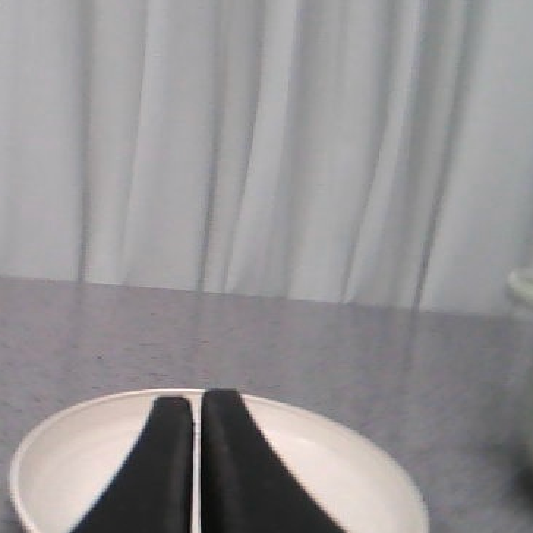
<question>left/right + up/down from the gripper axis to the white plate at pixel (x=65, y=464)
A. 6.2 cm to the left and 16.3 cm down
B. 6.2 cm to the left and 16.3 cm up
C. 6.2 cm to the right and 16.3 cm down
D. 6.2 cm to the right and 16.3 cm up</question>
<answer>A</answer>
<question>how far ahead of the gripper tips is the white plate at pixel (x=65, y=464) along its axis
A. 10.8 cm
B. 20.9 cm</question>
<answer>B</answer>
